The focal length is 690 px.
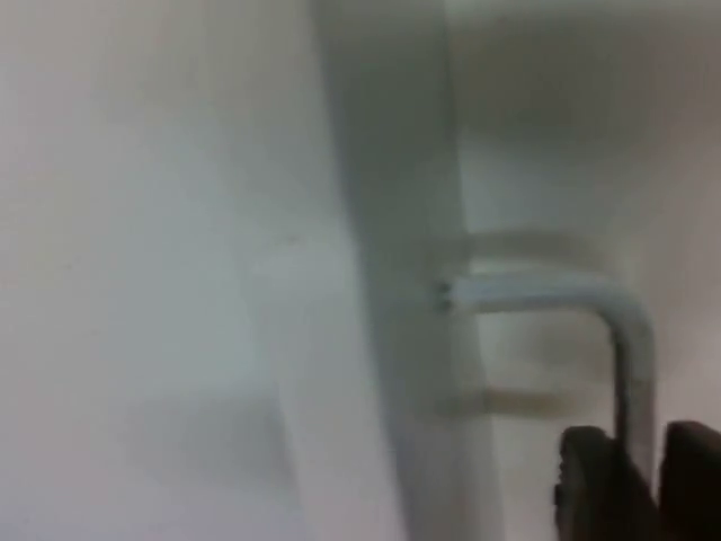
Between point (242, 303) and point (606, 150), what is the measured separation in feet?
0.283

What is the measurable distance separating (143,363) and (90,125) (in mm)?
62

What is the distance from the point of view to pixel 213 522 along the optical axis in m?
0.197

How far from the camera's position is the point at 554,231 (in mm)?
128

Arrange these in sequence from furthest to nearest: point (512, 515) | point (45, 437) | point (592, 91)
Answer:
1. point (45, 437)
2. point (512, 515)
3. point (592, 91)

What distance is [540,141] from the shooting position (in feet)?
0.402

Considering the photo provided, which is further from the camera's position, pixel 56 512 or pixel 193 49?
pixel 56 512

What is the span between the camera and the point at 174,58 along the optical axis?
14.1cm

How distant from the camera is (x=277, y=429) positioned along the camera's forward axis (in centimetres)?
17.5

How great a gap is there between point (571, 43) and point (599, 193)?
0.085ft

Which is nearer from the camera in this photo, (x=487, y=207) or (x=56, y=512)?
(x=487, y=207)

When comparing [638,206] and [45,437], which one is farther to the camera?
[45,437]

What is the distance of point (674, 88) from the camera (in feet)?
0.367

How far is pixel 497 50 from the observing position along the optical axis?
0.391 feet

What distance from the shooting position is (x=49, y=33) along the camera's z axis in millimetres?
149

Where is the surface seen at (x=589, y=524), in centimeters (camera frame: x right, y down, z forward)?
(2.9, 3.1, 8.9)

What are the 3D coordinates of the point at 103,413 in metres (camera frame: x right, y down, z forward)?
(-0.073, 0.036, 0.194)

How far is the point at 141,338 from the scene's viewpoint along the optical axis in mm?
177

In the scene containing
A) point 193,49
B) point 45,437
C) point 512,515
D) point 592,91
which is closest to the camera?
point 592,91

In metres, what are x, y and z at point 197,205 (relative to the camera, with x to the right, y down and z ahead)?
(-0.037, -0.017, 0.154)

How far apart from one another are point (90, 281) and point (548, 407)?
114 mm

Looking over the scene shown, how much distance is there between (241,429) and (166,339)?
0.099 feet

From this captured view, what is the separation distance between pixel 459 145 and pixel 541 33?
24 mm
